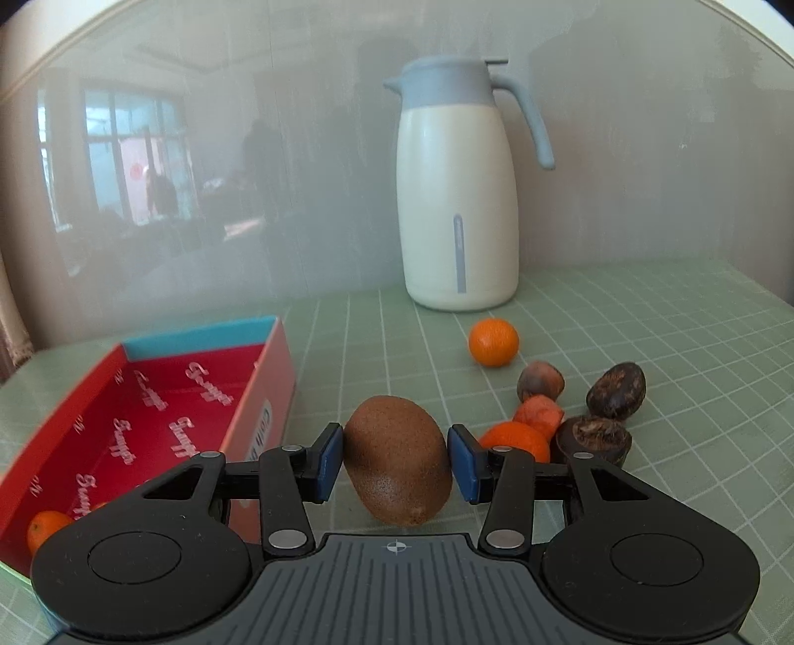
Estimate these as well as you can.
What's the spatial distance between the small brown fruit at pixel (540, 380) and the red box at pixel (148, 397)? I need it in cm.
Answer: 32.7
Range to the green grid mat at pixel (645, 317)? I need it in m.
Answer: 0.317
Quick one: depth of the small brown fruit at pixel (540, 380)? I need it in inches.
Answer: 8.6
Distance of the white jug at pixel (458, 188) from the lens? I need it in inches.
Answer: 12.5
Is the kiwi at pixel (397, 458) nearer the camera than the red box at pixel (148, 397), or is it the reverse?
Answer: kiwi
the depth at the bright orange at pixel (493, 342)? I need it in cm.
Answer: 26.7
